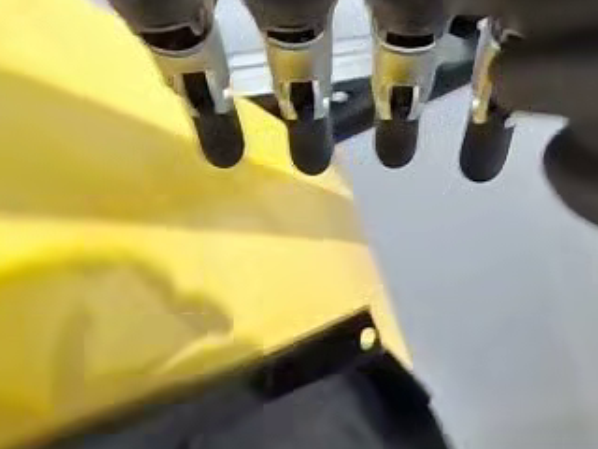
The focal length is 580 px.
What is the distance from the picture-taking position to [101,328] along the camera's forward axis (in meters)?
0.19

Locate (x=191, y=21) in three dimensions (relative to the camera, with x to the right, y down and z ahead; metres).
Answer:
(-0.020, -0.037, 0.120)

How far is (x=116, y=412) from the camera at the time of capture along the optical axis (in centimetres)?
17.0

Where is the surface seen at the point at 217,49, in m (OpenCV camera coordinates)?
(-0.018, -0.038, 0.140)

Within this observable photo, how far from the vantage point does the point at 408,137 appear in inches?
7.23

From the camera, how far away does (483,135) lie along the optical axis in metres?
0.16

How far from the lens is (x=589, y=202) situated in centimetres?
7.7

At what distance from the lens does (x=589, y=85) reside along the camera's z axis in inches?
2.50

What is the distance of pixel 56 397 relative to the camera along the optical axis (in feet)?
0.54

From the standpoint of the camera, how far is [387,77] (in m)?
0.16

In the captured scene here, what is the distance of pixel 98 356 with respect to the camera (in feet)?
0.61

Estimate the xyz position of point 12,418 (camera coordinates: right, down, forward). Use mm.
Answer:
(-74, 50, 150)
